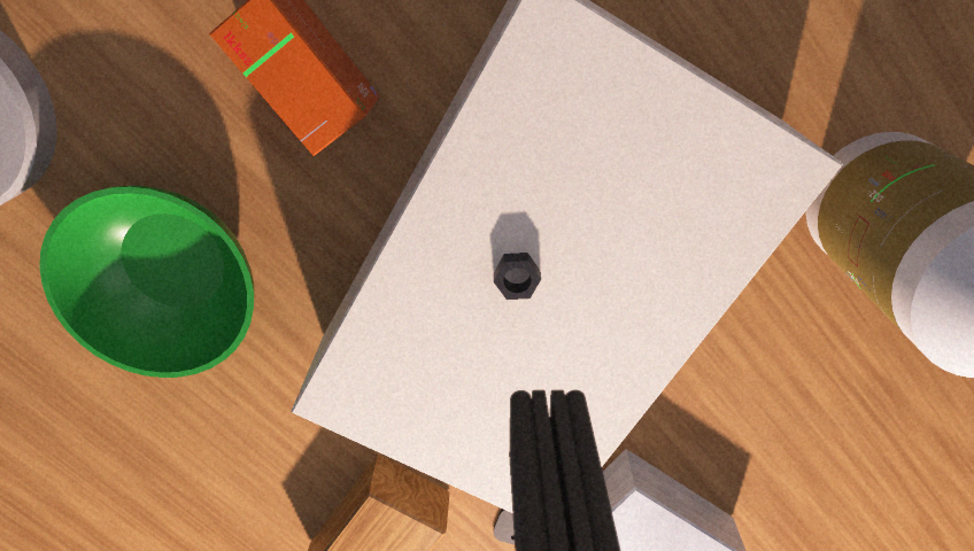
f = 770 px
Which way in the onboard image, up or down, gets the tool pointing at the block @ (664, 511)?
down

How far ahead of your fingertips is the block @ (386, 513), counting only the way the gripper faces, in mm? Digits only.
218

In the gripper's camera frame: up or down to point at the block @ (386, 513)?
down

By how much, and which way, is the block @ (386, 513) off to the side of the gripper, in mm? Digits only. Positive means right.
-58

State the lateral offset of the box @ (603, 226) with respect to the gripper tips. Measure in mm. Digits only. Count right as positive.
38

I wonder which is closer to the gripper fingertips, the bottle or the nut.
nut

